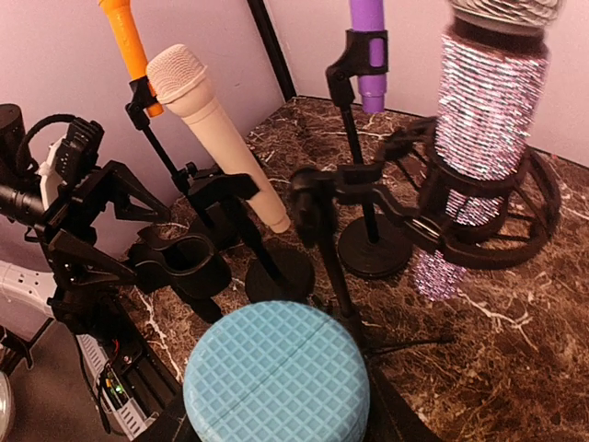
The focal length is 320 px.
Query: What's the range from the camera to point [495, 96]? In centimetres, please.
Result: about 8.5 cm
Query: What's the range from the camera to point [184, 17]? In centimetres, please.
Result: about 60.0 cm
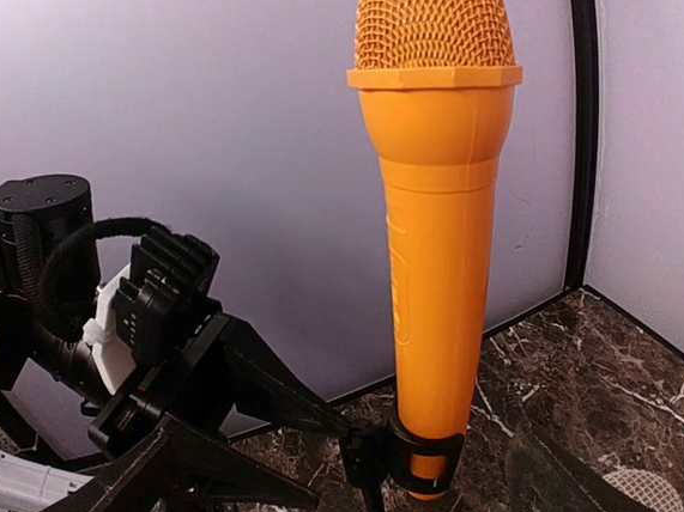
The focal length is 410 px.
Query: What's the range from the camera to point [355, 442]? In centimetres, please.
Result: about 18.3 cm
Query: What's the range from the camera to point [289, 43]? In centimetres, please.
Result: about 40.4 cm
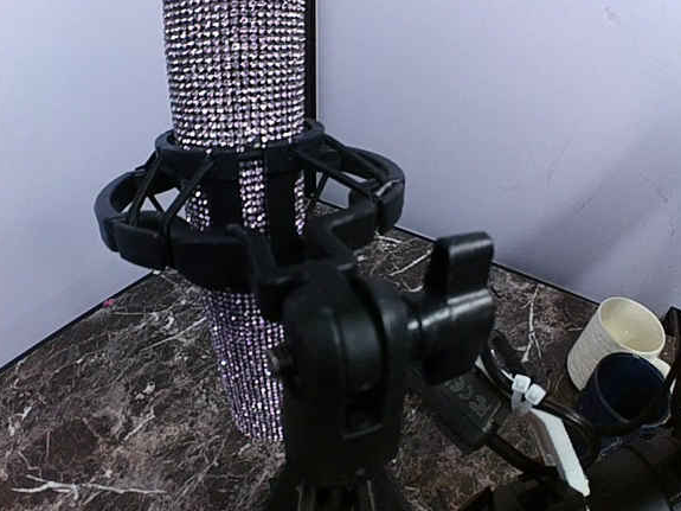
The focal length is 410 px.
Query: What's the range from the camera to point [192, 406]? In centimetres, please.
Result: about 38.0 cm
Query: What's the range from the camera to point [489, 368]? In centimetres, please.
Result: about 14.1 cm
